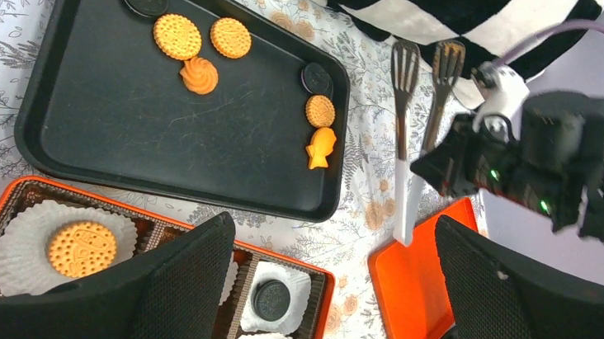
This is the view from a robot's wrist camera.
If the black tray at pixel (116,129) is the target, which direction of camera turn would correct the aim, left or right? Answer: left
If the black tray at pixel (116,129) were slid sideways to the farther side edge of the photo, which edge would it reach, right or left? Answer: right
